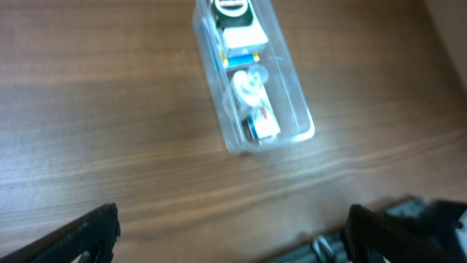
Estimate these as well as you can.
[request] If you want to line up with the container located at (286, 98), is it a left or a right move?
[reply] Right
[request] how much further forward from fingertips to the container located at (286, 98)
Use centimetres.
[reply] 33.3cm
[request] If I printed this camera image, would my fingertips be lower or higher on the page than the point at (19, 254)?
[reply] Higher
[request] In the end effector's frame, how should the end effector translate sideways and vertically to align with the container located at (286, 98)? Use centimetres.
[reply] Right: 9.2cm and down: 5.9cm
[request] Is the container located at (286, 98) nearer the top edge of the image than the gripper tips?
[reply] Yes
